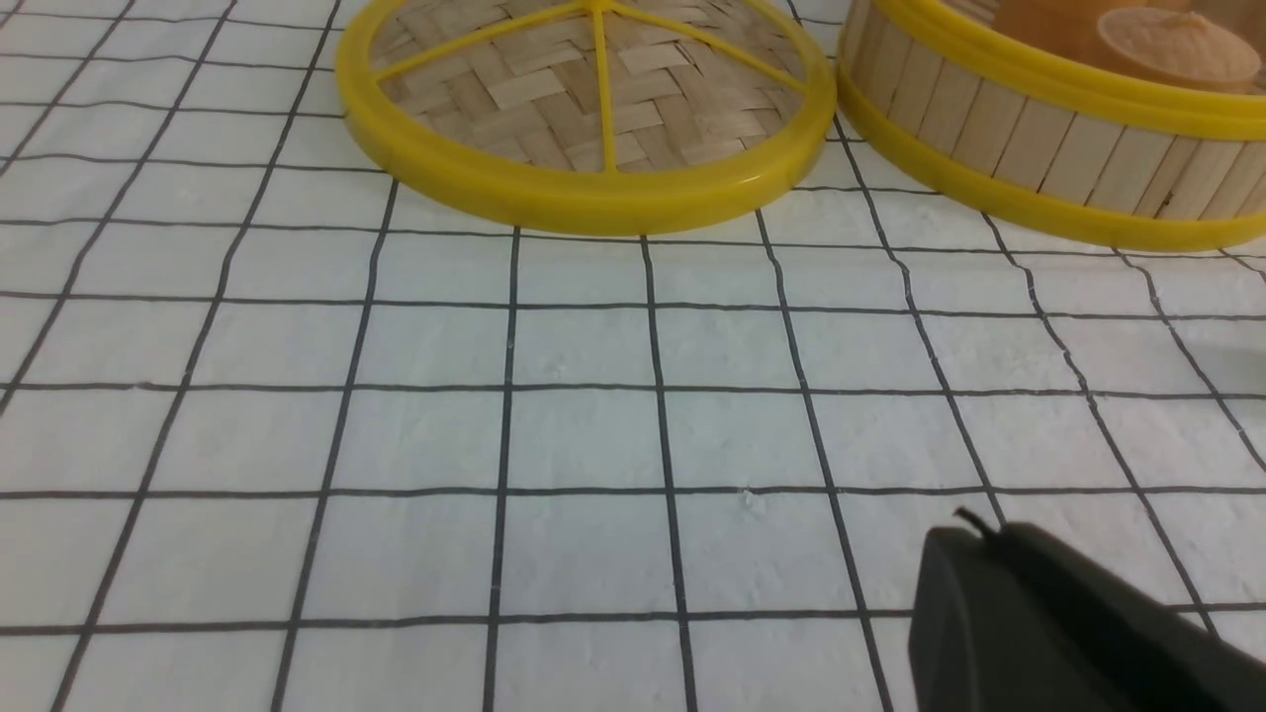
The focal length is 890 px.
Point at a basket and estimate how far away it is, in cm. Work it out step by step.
Pixel: (1110, 159)
Endpoints: (1022, 225), (1077, 62)
Size in the image = √((1077 - 1022)² + (225 - 62)²) = 172 px
Physical size ≈ 6.7 cm
Distance = focal length × physical size / size in the image = 890 × 6.7 / 172 = 34.7 cm
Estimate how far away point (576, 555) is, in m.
0.24
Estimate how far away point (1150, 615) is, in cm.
9.6
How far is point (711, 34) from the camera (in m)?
0.40
